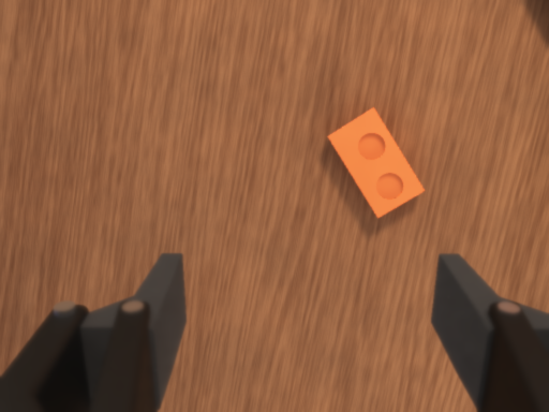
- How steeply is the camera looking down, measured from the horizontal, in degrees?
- 78 deg
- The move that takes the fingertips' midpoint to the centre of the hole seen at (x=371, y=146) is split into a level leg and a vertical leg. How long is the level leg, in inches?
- 1.7 inches
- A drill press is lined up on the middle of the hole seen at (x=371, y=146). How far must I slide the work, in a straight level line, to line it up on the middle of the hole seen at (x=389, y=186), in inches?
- 1.2 inches
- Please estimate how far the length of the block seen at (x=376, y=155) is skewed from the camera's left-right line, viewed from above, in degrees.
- 58 deg
